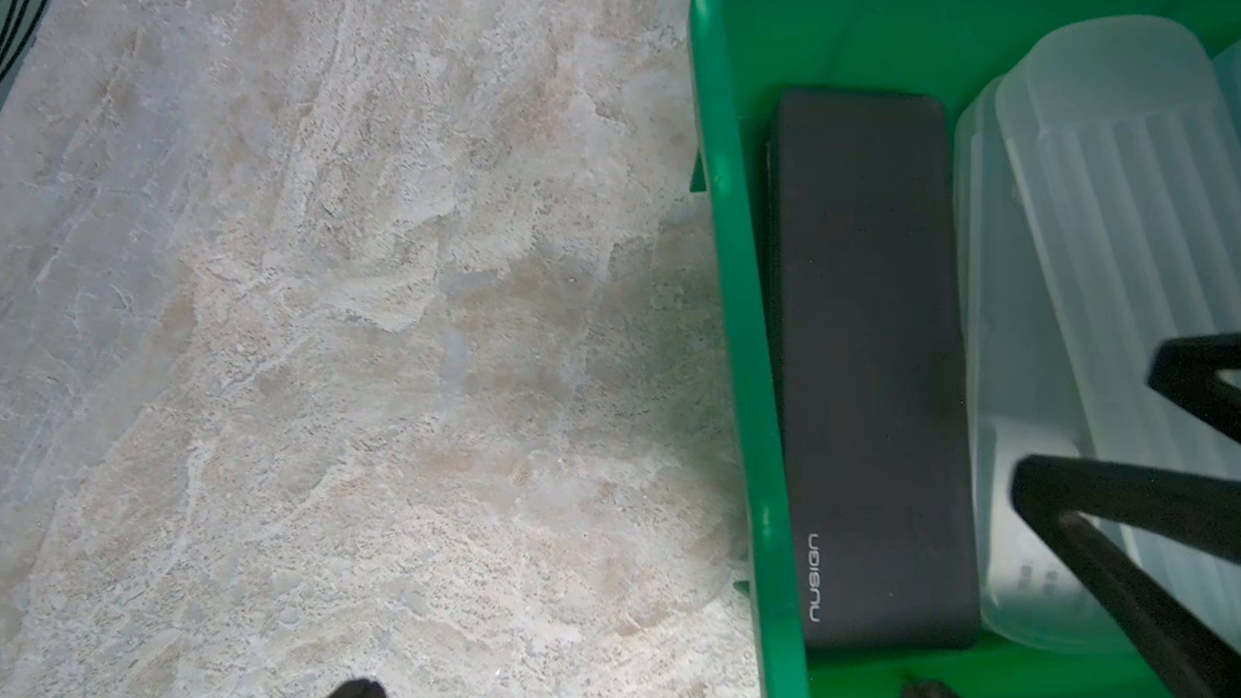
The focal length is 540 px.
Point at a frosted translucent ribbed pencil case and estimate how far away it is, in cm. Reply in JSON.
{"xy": [1111, 268], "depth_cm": 19.9}
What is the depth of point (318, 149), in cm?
23.0
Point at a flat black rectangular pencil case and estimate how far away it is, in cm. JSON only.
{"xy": [872, 376], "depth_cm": 19.6}
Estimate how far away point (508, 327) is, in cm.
22.0
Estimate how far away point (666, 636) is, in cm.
20.4
